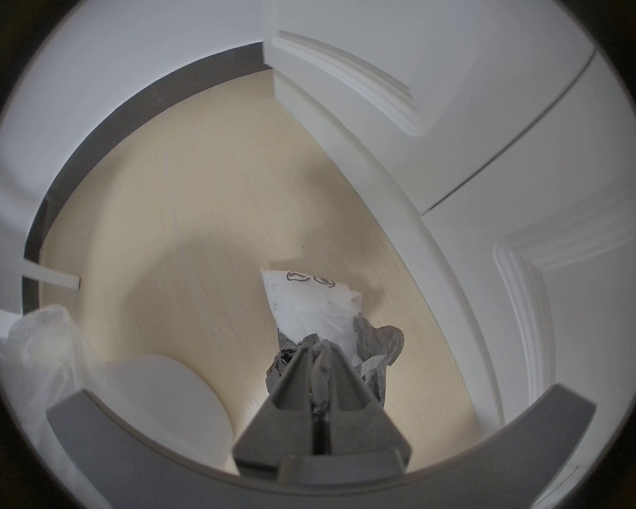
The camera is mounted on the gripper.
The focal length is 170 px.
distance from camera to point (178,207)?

218 mm

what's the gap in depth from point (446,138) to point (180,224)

130 mm

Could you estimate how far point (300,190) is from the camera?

243 mm

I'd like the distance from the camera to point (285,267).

213 mm

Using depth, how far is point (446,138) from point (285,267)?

203 mm

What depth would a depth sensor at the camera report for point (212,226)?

217 mm

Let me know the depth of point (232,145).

256 mm

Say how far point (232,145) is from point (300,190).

165 mm

